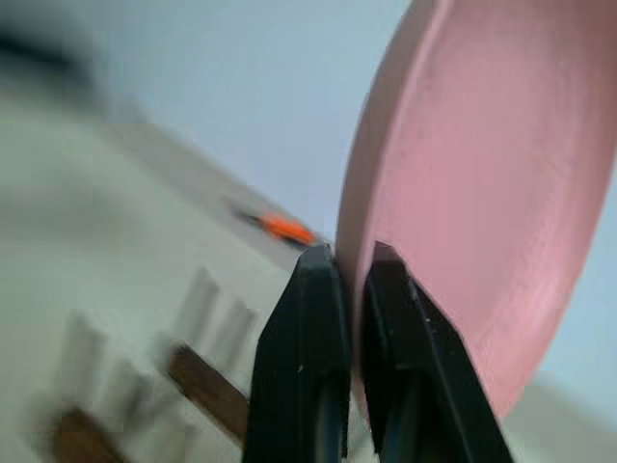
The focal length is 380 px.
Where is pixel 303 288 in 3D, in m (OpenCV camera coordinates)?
(0.000, 0.010, 0.069)

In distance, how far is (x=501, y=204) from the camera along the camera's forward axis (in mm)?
164

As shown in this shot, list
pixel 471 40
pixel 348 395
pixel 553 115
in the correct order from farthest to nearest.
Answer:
1. pixel 553 115
2. pixel 471 40
3. pixel 348 395

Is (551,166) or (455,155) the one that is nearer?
(455,155)

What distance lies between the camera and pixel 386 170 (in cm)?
6.8

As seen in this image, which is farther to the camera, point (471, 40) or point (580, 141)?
point (580, 141)

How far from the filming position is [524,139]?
15.8cm

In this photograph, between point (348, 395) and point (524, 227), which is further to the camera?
point (524, 227)

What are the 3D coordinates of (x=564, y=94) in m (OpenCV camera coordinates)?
(0.110, -0.058, 0.159)

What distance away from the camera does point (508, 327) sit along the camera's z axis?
18.6cm

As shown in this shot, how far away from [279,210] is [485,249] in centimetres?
57.2

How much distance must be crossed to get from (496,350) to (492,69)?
13.0 centimetres

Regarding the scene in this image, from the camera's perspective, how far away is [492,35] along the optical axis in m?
0.11

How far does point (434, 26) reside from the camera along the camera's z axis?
2.57 inches

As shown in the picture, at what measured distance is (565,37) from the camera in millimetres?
140

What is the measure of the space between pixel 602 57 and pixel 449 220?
0.325ft

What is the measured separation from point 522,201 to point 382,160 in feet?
0.45

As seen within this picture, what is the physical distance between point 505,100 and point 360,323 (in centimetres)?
10.9

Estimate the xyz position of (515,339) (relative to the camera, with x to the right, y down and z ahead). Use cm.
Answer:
(10.5, 5.3, 18.6)

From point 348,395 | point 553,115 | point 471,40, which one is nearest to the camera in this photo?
point 348,395

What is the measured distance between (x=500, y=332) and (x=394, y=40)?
161 millimetres

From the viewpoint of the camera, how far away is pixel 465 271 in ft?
0.54

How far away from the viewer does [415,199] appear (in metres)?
0.11
